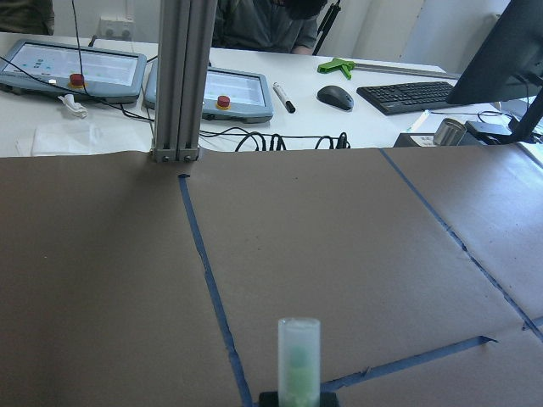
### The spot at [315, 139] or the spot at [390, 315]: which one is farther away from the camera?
The spot at [315, 139]

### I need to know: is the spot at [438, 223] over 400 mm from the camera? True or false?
True

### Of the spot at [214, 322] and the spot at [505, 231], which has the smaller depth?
The spot at [214, 322]

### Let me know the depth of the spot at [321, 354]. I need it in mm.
419 mm

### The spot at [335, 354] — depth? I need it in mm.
422 mm

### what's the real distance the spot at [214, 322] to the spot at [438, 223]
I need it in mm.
408 mm

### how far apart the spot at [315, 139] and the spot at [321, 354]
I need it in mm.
625 mm

